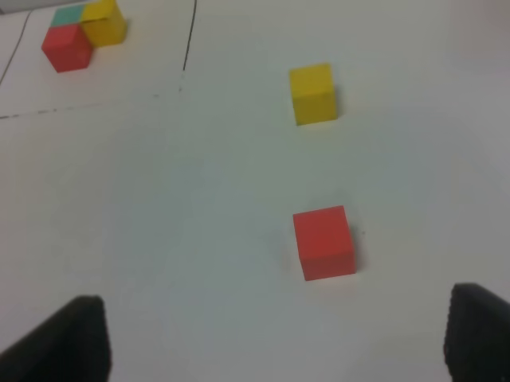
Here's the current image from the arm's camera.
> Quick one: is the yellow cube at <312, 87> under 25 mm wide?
No
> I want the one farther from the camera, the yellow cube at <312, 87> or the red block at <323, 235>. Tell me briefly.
Farther: the yellow cube
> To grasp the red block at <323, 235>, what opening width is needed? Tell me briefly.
That'd be about 40 mm.
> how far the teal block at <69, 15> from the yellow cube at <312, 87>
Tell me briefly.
approx 347 mm
